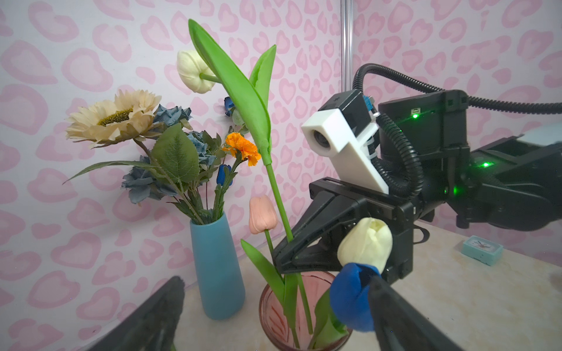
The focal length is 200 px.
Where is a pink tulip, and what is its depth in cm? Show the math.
Location: (264, 221)
Edge pixels: (257, 196), (265, 230)
Span in the image = √((265 − 257)² + (230 − 196)²) = 35 px
Actual span ≈ 4.0 cm
Depth = focal length × actual span ÷ span in the image = 200 × 4.0 ÷ 35 = 22.9 cm
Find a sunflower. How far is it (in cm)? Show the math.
Location: (98, 129)
Edge pixels: (71, 124), (152, 112)
Span in the image = √((152 − 71)² + (124 − 112)²) = 82 px
Actual span ≈ 8.5 cm
Depth = focal length × actual span ÷ span in the image = 200 × 8.5 ÷ 82 = 20.7 cm
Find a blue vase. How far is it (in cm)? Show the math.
Location: (217, 267)
Edge pixels: (196, 272), (238, 262)
Span in the image = √((238 − 196)² + (272 − 262)²) = 43 px
Actual span ≈ 8.7 cm
Depth = focal length × actual span ÷ span in the image = 200 × 8.7 ÷ 43 = 40.5 cm
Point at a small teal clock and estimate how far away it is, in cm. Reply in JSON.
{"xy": [479, 247], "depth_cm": 50.2}
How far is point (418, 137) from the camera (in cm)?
19.3
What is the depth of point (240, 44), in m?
0.548
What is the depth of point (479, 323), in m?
0.370
